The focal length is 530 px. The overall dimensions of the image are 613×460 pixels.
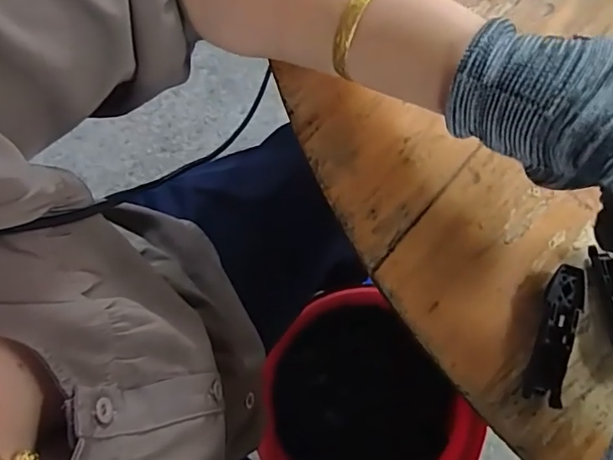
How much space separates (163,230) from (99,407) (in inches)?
10.31

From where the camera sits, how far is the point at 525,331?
0.267 meters

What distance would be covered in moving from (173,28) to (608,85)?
0.210m

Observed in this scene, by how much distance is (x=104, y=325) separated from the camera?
270 millimetres

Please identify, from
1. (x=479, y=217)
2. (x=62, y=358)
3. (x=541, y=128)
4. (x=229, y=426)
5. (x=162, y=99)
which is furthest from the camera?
(x=162, y=99)

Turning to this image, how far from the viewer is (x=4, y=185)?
200 mm

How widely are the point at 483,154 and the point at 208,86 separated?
1.007 meters

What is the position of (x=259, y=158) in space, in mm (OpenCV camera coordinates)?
(-50, -78, 575)

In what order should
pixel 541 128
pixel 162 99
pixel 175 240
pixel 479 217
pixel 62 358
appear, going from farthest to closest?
pixel 162 99 > pixel 175 240 > pixel 479 217 > pixel 62 358 > pixel 541 128

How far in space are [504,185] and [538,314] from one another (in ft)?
0.232

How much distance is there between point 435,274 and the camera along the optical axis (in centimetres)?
27.6

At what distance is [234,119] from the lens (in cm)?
119.9

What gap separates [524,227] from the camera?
0.278 m

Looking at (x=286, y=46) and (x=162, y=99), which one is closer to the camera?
(x=286, y=46)

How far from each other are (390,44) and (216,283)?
33.1cm

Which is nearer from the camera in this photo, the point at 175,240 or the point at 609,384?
the point at 609,384

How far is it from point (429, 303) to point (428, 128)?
99 millimetres

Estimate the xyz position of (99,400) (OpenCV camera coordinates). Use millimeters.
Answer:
(-101, 84, 267)

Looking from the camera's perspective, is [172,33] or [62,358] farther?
[172,33]

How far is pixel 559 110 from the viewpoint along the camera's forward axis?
0.187 metres

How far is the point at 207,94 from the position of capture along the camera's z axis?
1.195 m

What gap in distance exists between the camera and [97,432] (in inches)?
10.29

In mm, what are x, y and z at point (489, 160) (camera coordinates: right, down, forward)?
(101, -38, 286)
